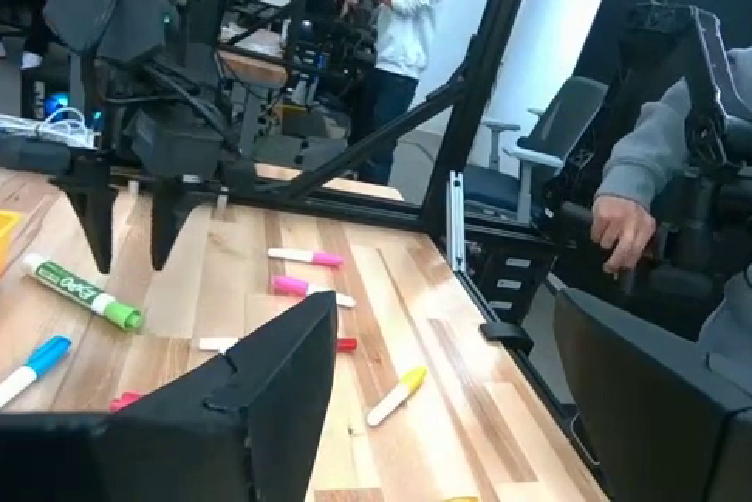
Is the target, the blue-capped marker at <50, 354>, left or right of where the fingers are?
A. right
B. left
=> B
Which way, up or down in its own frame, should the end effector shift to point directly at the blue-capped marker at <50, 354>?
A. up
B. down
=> B
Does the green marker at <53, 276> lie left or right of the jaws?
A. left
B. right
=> A
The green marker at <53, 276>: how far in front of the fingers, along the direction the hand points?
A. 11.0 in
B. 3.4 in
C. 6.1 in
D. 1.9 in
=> A
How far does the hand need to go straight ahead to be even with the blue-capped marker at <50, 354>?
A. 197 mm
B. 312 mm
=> A
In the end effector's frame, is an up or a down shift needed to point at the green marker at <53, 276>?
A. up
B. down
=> B
